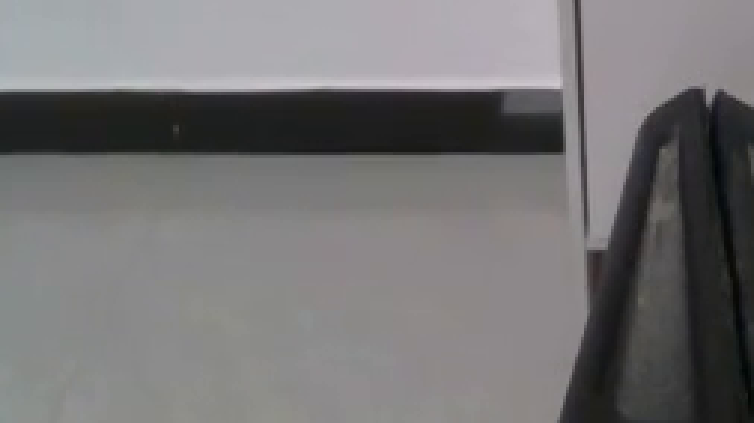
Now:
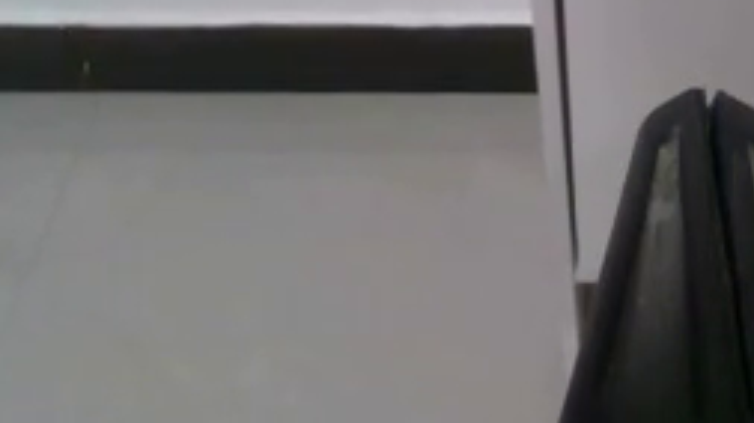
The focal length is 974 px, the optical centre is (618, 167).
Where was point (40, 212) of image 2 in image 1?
[133, 243]
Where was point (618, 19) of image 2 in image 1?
out of view
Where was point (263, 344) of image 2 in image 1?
[321, 339]
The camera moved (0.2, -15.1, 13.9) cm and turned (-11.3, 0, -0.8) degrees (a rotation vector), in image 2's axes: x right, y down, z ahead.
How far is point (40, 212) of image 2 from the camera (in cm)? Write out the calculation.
Match in image 1: (133, 243)
Lens distortion: small
With the camera's turn undone = (133, 243) rotated by (11.3, 0, 0.8) degrees = (131, 43)
Shift in y = 43 - 212 = -169 px
Pixels from centre = 43 - 167 = -124 px
Depth = (focal length * move down - pixels from centre * move ahead) / shift = (974 * (-15.1) - (-124) * 13.9) / (-169) = (-14707.4 - (-1723.6)) / (-169) = -12983.8 / (-169) = 76.8 cm
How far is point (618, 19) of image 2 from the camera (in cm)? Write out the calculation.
Match in image 1: out of view, so can't triangulate
Estimated depth ~ 40.7 cm
